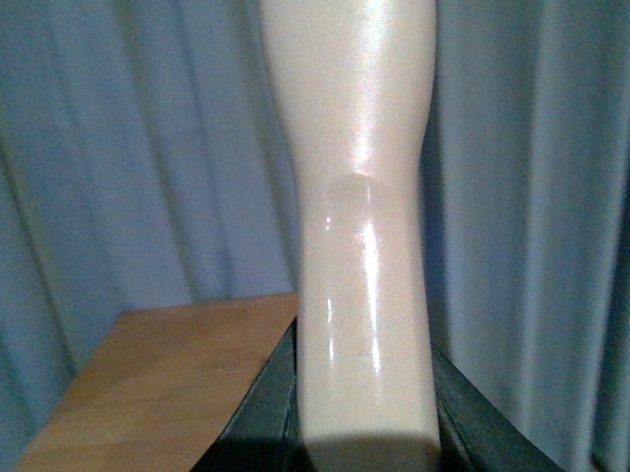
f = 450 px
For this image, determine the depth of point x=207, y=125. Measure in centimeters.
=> 68.2 centimeters
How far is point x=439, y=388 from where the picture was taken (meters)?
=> 0.075 meters
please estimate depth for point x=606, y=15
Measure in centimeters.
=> 59.1 centimeters
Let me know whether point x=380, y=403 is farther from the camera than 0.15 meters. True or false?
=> false
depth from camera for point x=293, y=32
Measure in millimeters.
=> 92 millimeters
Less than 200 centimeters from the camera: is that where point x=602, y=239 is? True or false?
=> true
